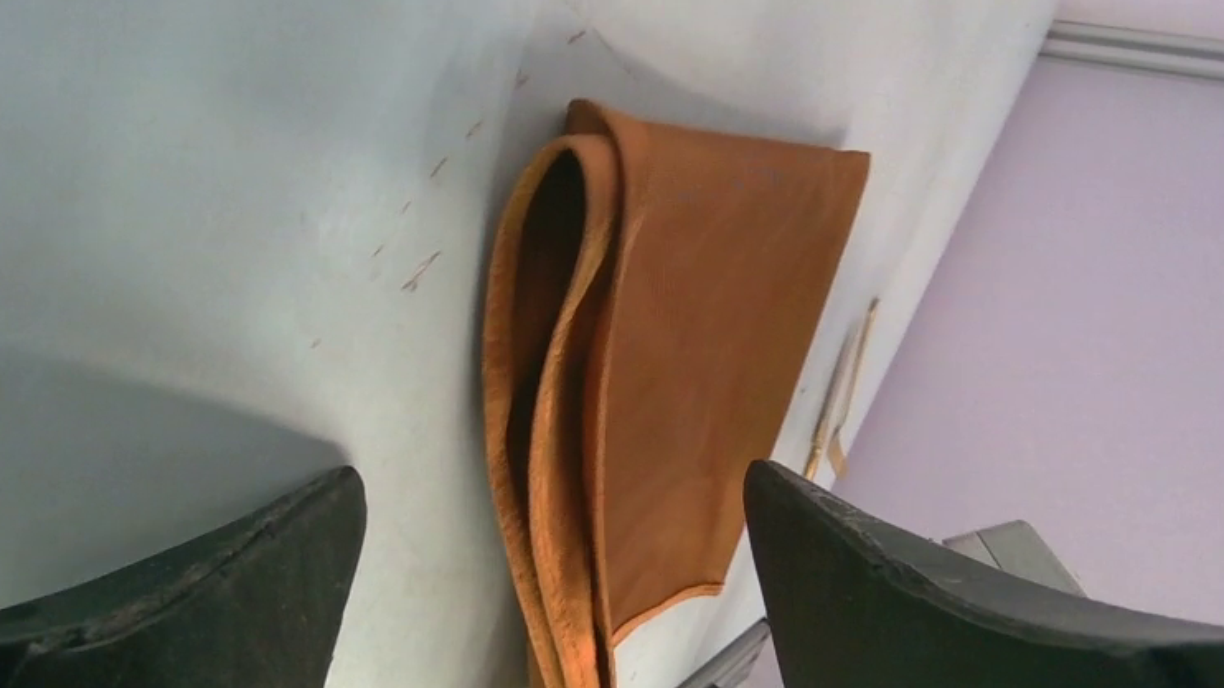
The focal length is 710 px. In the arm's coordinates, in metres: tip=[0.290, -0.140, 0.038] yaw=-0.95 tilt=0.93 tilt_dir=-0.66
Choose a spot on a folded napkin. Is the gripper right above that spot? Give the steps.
Folded napkin: pixel (688, 306)
Going straight down, the gripper lands at: (431, 415)
Gap right in the picture ≈ 0.115 m
Gap up in the picture ≈ -0.022 m (measured in the arm's xy plane; from this camera angle, the point appears above the landing spot)
Picture right, in the arm's axes = (cos(yaw), sin(yaw)) = (cos(-0.95), sin(-0.95)) = (0.582, -0.813)
Picture up, in the arm's axes = (-sin(yaw), cos(yaw)) = (0.813, 0.582)
Move = gap right × picture right + gap up × picture up = 0.115 × (0.582, -0.813) + (-0.022) × (0.813, 0.582) = (0.049, -0.106) m
Target = tip + move = (0.290, -0.140) + (0.049, -0.106) = (0.339, -0.246) m
Distance to move = √(0.049² + (-0.106)²) = 0.117 m
Lined up (within 0.02 m)? 0.117 ≥ 0.02, so no
